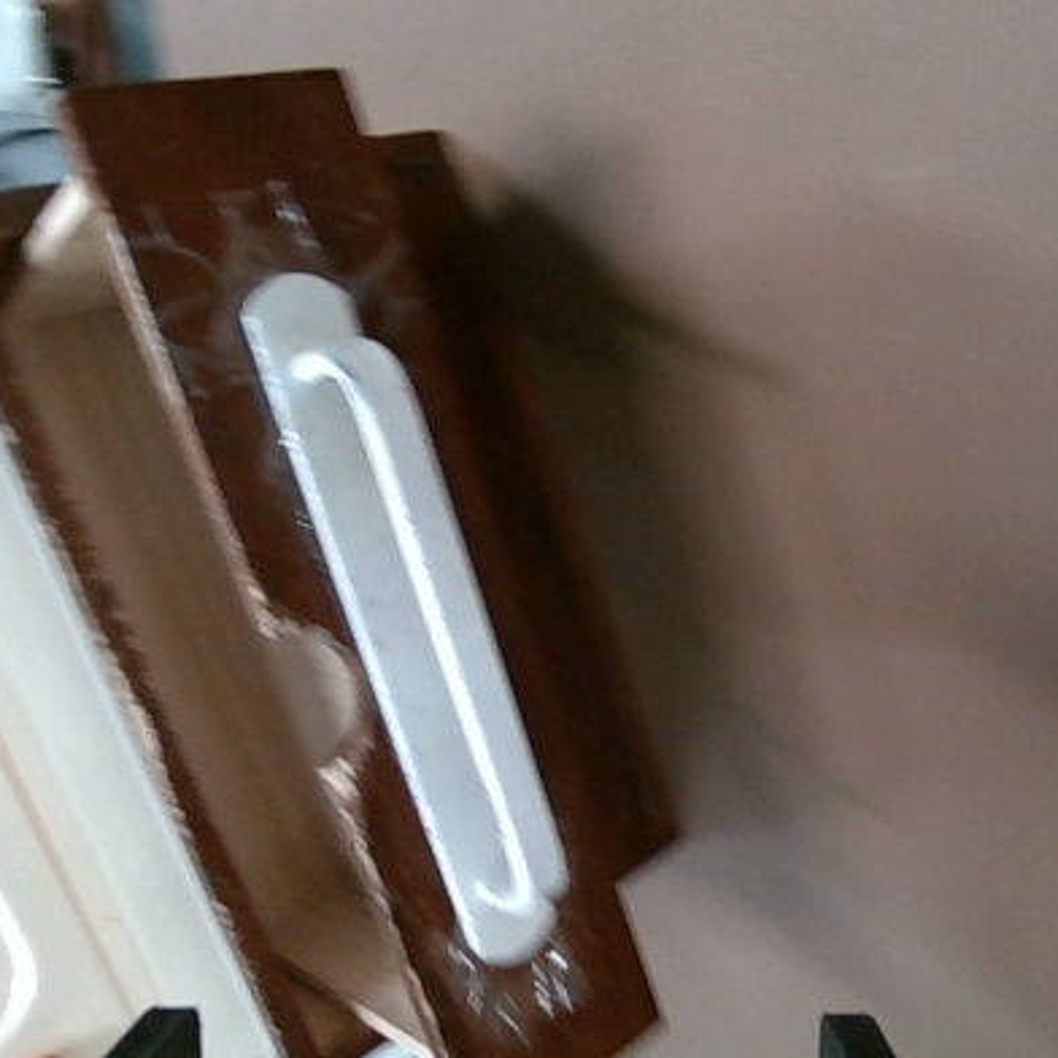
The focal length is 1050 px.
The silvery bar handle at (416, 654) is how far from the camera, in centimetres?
It's about 29.7 centimetres away.
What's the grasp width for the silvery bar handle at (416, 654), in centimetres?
About 3.7 centimetres, judging by the image.
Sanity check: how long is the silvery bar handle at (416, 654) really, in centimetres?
My estimate is 21.5 centimetres.
